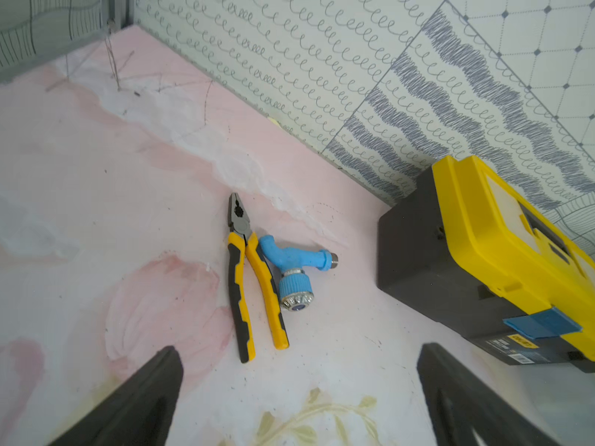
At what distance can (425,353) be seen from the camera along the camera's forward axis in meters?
0.09

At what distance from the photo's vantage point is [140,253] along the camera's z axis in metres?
0.24

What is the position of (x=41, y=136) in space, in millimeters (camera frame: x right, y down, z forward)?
(-252, -80, 250)

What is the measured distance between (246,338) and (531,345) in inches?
17.25

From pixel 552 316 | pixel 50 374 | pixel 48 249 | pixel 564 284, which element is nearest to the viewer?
pixel 50 374

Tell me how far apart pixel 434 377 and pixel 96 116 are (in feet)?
1.25

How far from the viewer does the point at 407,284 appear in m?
0.35

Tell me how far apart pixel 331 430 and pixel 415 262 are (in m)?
0.21

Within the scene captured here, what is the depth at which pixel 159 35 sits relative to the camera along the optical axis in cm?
41.4

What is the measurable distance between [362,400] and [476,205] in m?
0.25

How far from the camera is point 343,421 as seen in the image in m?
0.27

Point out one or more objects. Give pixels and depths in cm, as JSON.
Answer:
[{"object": "blue tap", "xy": [293, 266], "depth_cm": 29.6}]

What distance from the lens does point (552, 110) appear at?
343 mm

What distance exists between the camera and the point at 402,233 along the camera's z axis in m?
0.38

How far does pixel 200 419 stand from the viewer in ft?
0.69

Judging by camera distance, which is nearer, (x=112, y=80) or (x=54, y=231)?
(x=54, y=231)

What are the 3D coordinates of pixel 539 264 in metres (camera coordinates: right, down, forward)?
(0.246, 0.039, 0.250)

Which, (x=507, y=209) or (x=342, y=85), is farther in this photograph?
(x=342, y=85)
